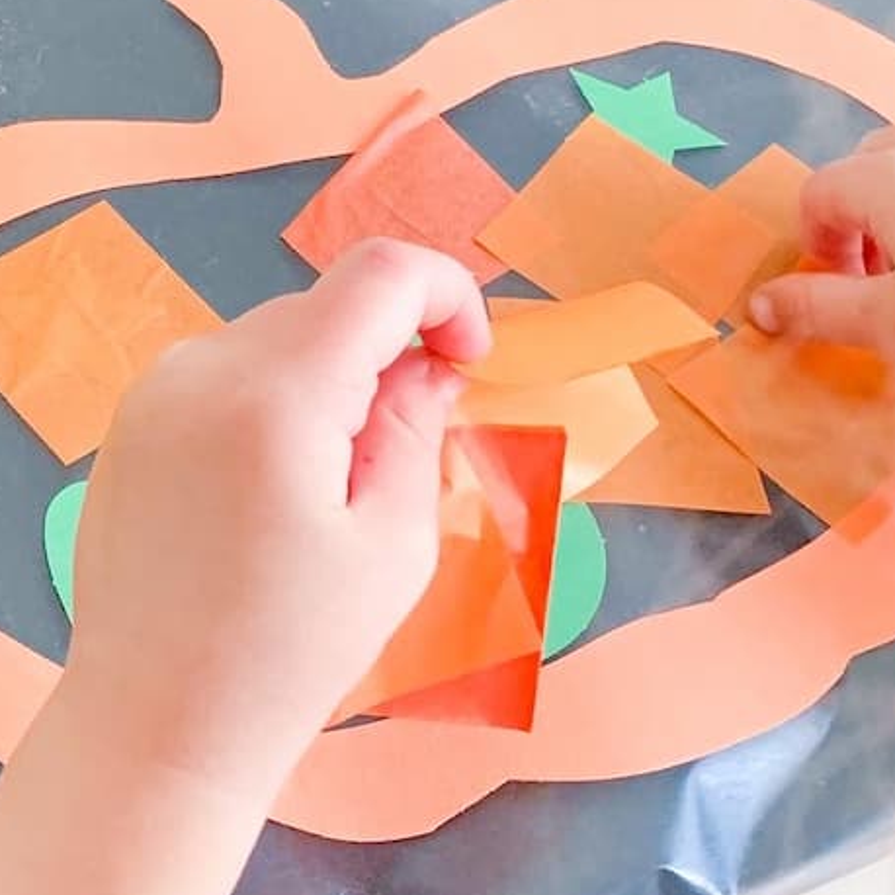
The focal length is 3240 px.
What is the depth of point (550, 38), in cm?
61.8
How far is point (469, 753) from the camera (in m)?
0.519
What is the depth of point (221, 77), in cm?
60.5
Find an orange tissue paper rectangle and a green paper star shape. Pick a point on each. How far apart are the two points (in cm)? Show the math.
Orange tissue paper rectangle: pixel (71, 325), depth ≈ 56.6 cm
Green paper star shape: pixel (645, 114), depth ≈ 60.7 cm
Offset across the image ≈ 11.4 cm
Depth offset = 60.7 − 56.6 = 4.1 cm
Distance = √(offset across the image² + depth offset²) = √(11.4² + 4.1²) = 12.1 cm
